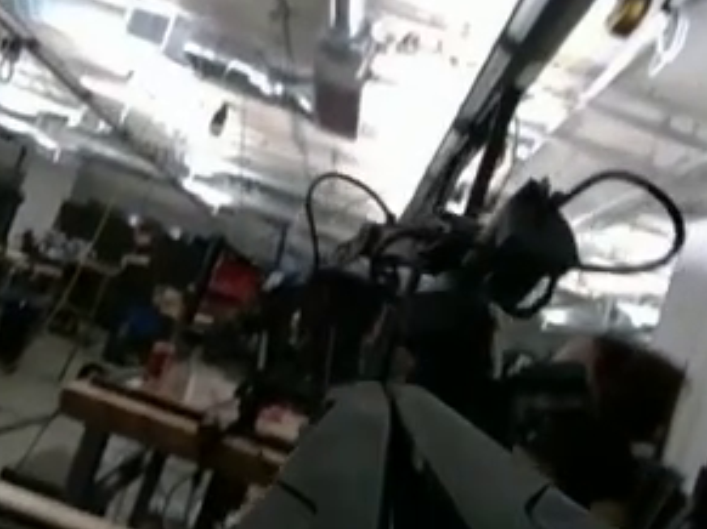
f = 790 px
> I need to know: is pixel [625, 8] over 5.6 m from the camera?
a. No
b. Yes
a
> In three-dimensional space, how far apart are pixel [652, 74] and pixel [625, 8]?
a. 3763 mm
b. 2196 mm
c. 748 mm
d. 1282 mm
c
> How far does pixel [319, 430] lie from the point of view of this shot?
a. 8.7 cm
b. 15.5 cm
a
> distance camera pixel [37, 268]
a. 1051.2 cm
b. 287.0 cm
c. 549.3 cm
c
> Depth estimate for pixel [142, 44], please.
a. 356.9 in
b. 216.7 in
b
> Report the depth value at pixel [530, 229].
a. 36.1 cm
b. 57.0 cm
b
